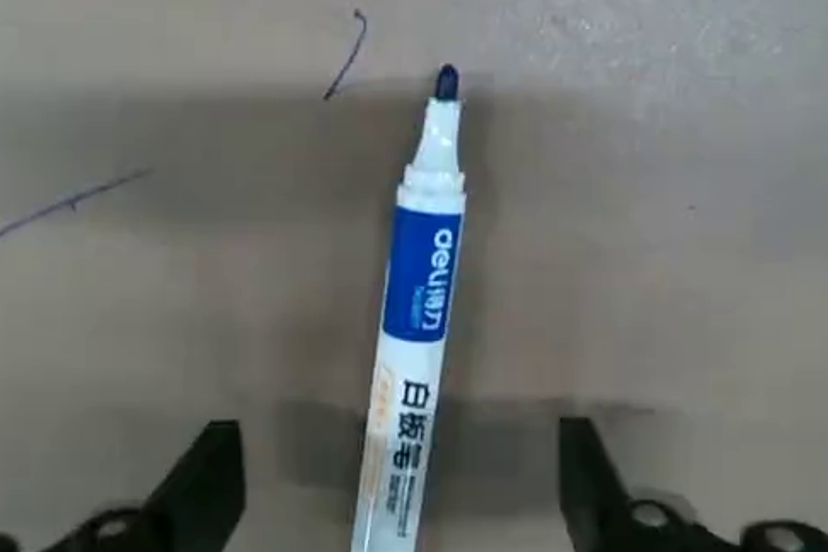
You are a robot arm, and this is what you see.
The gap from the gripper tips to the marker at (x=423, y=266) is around 0.045 m.
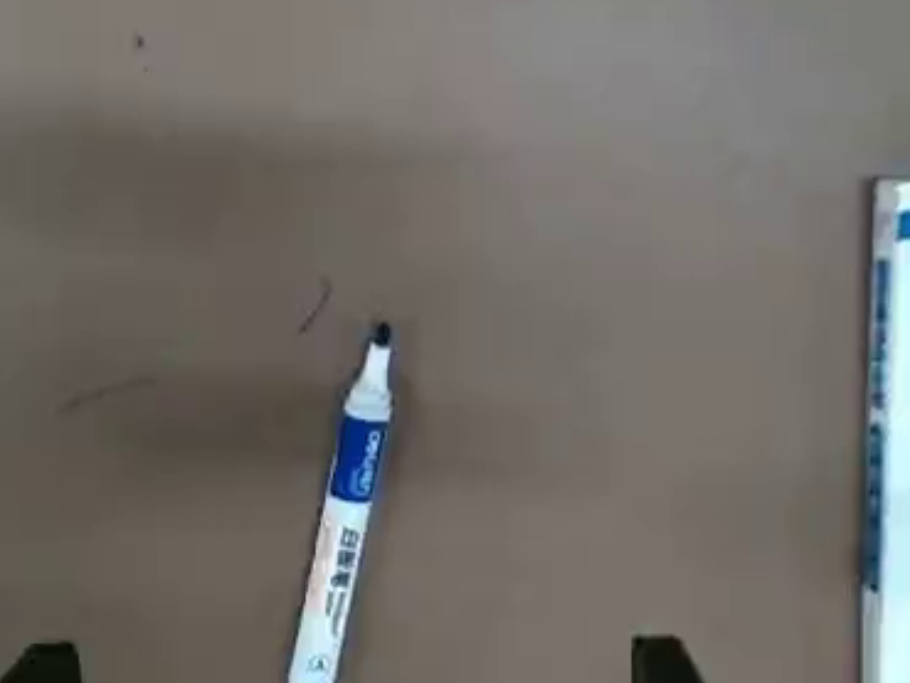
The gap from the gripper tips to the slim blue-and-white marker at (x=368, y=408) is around 0.148 m.
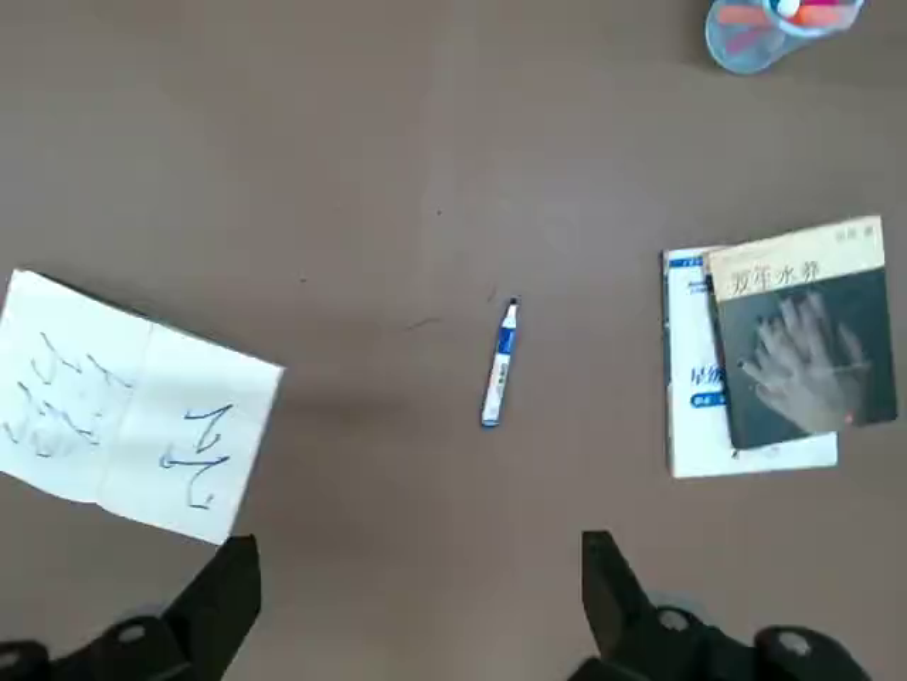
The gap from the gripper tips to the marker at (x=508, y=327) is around 0.415 m.
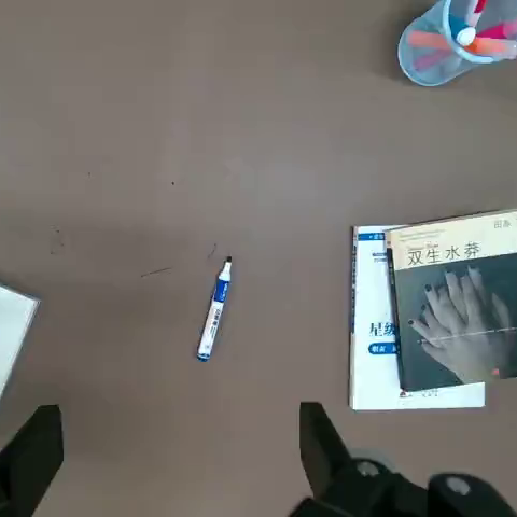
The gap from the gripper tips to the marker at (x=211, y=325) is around 0.369 m.
